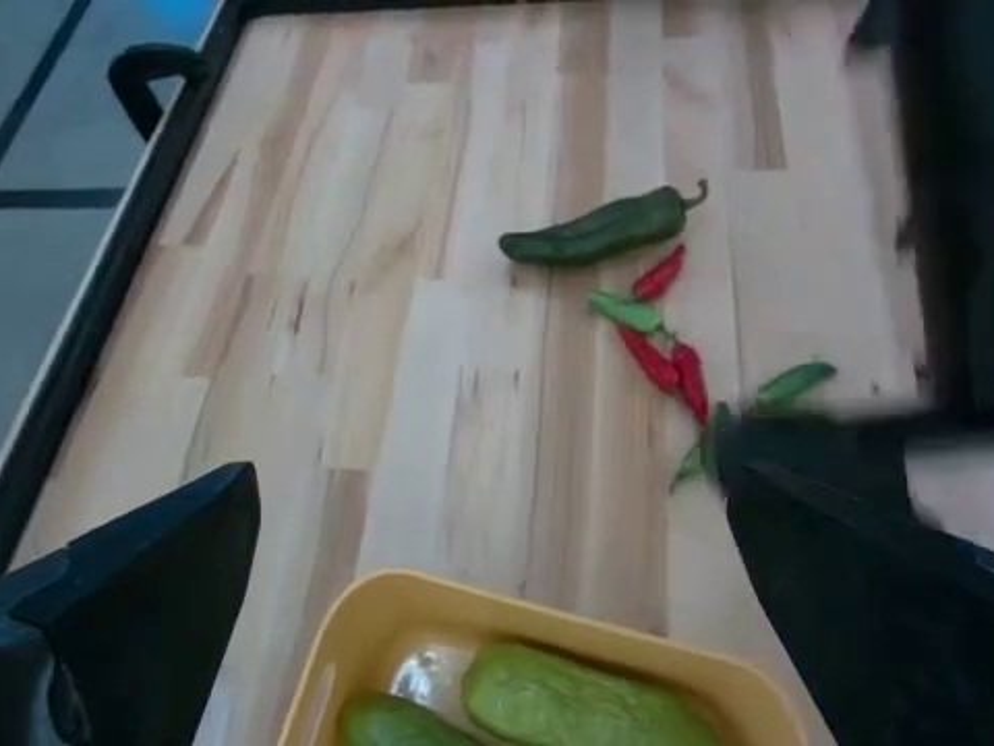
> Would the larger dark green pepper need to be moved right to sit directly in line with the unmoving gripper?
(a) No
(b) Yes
a
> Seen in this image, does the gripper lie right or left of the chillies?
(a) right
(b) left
b
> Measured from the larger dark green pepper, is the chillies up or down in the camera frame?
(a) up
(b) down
b
